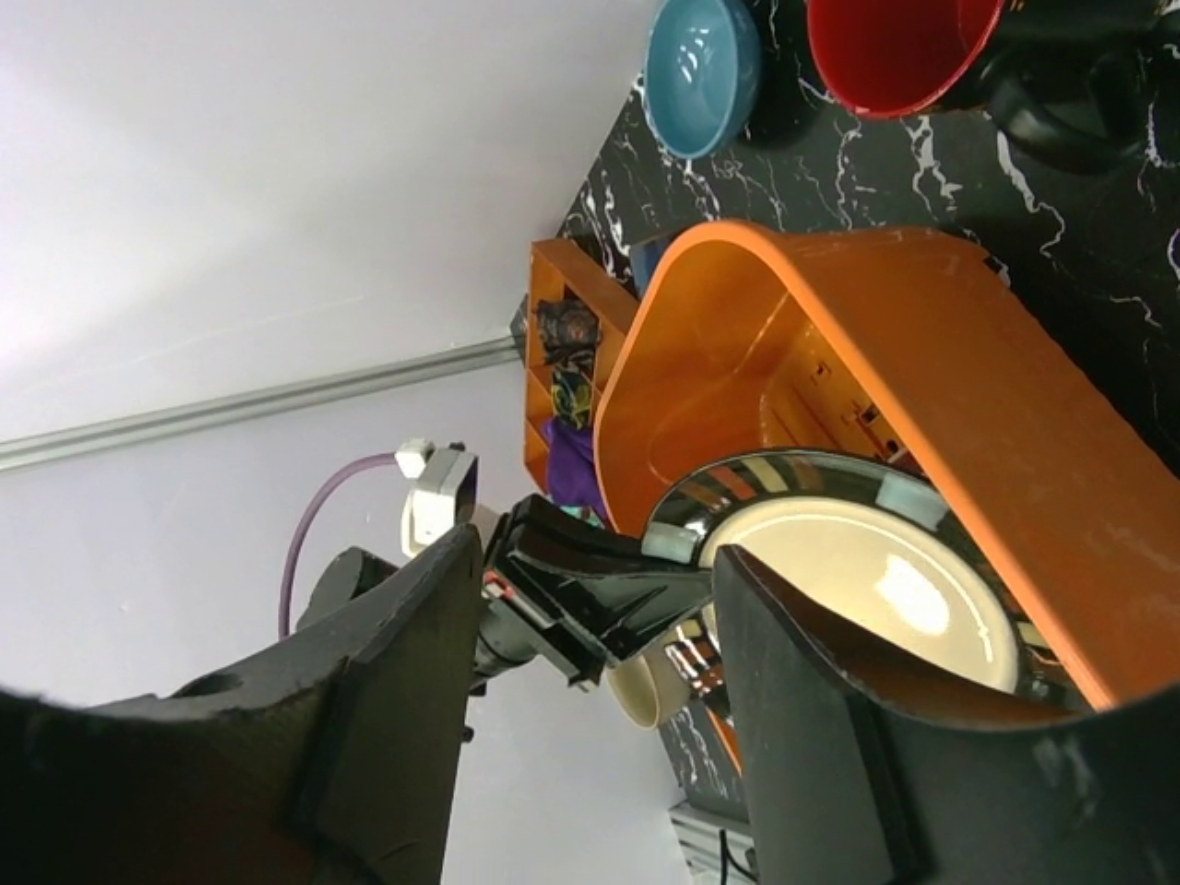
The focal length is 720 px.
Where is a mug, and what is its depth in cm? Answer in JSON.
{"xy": [895, 59], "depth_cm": 34.8}
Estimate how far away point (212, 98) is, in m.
0.505
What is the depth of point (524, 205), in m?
0.796
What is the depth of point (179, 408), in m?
0.940
